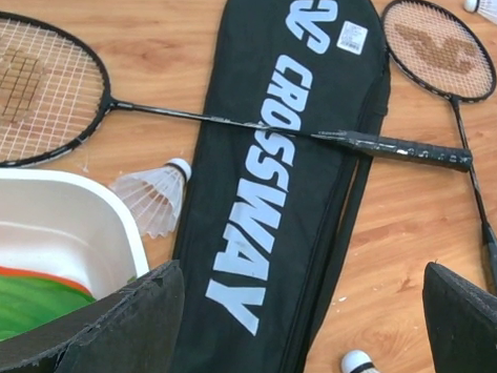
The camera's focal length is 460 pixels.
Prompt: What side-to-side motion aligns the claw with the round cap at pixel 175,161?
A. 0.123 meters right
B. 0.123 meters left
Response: B

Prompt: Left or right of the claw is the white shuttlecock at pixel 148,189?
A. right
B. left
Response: B

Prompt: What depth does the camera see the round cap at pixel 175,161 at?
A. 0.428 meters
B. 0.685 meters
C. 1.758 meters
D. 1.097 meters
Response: A

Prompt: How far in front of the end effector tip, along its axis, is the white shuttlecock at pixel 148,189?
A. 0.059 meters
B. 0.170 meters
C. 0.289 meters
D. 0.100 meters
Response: B

